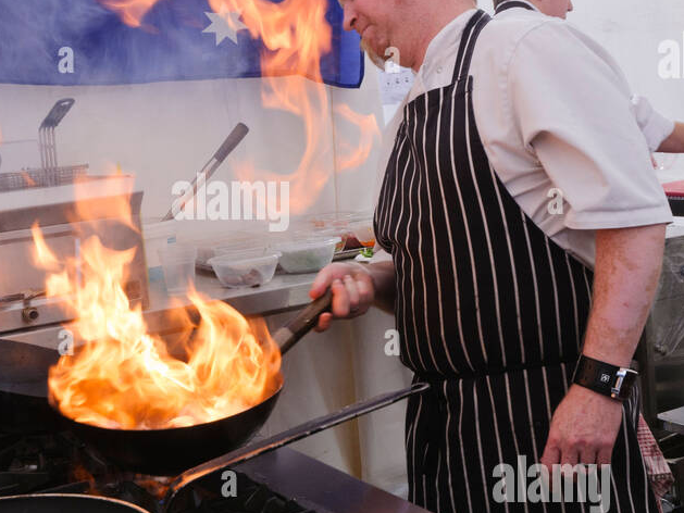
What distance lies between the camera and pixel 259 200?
3.29m

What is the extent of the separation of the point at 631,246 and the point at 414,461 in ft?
2.12

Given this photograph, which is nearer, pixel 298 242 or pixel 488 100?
pixel 488 100

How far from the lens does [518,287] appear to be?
5.89 ft

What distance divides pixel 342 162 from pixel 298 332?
184 cm

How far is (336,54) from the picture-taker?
329 centimetres

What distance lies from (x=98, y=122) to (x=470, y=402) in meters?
1.57

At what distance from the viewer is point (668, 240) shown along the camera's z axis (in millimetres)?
4015

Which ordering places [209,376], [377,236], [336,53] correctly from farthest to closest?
[336,53] → [377,236] → [209,376]

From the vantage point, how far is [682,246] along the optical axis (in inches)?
160

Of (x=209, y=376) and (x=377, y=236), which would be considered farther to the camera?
(x=377, y=236)

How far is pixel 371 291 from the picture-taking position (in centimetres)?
205

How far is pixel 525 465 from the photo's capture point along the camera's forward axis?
72.5 inches

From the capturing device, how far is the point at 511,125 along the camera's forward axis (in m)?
1.74

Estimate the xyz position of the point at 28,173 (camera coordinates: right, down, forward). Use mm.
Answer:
(-757, -202, 2301)

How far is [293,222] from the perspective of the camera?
3.38 metres

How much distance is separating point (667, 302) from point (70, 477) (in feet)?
9.74

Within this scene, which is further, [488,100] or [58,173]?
[58,173]

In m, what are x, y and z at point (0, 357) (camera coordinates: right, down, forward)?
(-0.63, 0.19, 1.76)

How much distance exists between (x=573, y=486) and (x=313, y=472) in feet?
1.53

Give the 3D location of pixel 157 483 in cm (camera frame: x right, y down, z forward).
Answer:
(-30, 37, 156)

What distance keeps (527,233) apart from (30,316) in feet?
3.57

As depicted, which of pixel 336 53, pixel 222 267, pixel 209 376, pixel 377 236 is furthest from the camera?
pixel 336 53
